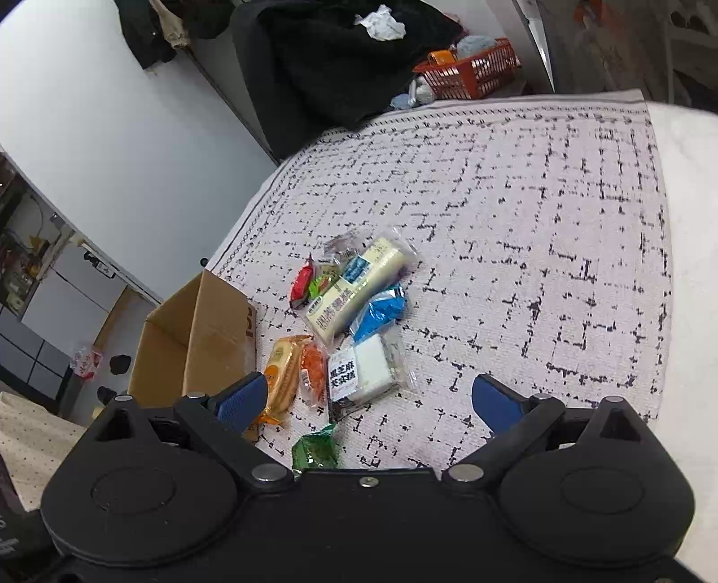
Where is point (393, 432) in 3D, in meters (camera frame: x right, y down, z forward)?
(0.018, 0.101, 0.232)

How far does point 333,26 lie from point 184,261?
1178 mm

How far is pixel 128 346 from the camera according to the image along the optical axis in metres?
1.591

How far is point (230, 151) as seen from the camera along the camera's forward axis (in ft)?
4.544

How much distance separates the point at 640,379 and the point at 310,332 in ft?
0.995

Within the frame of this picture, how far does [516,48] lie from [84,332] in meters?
2.741

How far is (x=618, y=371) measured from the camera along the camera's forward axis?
176 millimetres

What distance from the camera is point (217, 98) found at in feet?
4.117

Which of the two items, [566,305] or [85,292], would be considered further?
[85,292]

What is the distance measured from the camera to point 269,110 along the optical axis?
0.553m

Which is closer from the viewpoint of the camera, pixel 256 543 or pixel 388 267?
pixel 256 543

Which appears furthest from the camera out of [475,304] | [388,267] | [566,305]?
[388,267]

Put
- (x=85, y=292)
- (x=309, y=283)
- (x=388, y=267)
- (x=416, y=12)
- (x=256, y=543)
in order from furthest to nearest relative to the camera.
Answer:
1. (x=85, y=292)
2. (x=416, y=12)
3. (x=309, y=283)
4. (x=388, y=267)
5. (x=256, y=543)

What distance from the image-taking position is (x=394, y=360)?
258 millimetres

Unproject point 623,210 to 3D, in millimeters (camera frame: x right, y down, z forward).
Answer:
(228, -76, 228)

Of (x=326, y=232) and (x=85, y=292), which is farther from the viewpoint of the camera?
(x=85, y=292)

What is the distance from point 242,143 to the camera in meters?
1.419

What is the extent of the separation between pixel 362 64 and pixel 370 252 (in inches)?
17.47

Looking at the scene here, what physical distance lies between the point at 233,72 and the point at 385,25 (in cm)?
96.8

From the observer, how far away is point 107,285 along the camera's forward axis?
1.880 m

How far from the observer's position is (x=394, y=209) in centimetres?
38.7

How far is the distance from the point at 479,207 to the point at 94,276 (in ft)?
8.280

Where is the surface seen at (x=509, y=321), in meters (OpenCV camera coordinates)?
(0.105, 0.020, 0.235)
